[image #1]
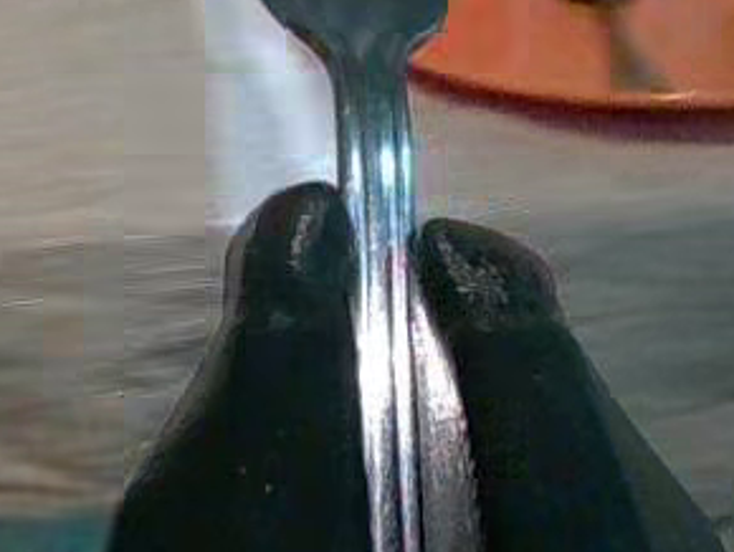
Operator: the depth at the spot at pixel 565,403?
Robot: 7.1 cm.
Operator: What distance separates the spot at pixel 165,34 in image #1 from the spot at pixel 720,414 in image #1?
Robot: 26.8 cm.
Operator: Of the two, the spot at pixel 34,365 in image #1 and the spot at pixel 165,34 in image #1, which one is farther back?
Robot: The spot at pixel 165,34 in image #1.
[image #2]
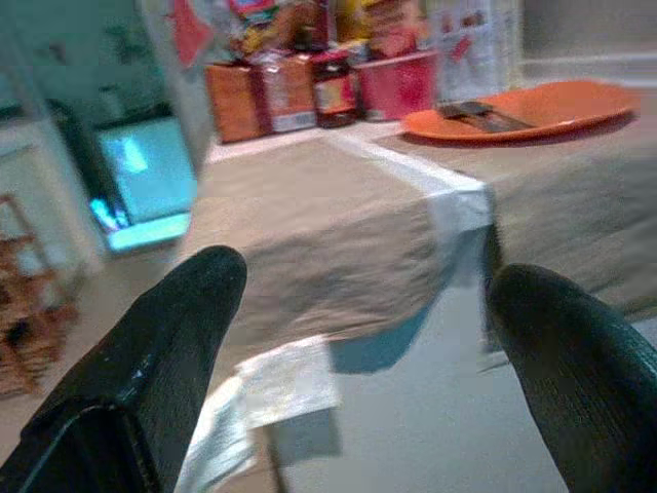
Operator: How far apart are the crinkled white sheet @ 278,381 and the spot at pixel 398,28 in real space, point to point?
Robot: 48.8 cm.
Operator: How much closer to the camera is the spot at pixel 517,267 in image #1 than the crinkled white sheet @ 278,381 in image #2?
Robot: 21.6 cm.
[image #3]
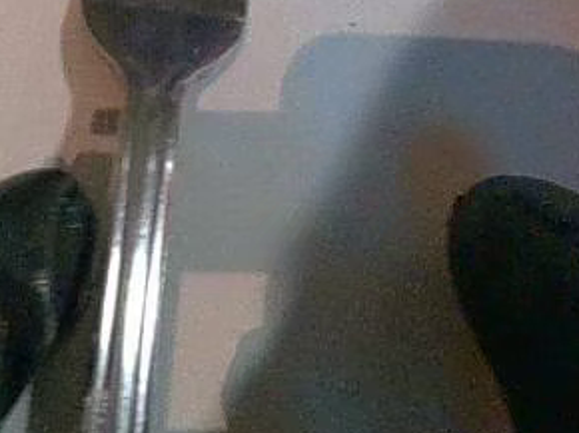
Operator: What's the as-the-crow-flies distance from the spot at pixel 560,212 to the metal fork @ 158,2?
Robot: 5.9 cm.
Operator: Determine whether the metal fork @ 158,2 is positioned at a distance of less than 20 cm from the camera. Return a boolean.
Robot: True
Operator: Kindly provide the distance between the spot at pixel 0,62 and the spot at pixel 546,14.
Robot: 8.2 cm.
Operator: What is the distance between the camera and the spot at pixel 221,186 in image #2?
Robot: 41.6 cm.
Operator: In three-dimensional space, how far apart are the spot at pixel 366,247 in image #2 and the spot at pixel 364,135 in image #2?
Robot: 29.2 cm.
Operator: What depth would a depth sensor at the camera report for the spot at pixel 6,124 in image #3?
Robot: 10.4 cm.
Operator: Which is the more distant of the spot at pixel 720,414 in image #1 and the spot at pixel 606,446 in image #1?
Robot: The spot at pixel 720,414 in image #1.
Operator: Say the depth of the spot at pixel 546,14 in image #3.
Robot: 12.7 cm.
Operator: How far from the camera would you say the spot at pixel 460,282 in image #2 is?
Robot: 35.0 cm.
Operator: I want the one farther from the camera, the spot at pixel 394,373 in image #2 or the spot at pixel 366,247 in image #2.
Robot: The spot at pixel 394,373 in image #2.
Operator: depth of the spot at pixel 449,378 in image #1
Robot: 7.6 cm.
